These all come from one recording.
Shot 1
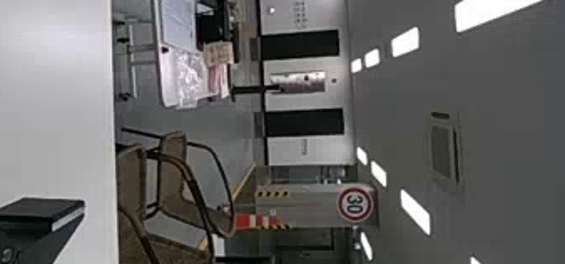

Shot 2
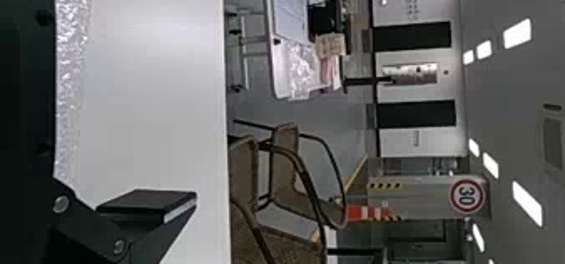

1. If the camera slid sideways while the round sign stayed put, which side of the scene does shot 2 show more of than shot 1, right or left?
left
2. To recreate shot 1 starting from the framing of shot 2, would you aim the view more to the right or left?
right
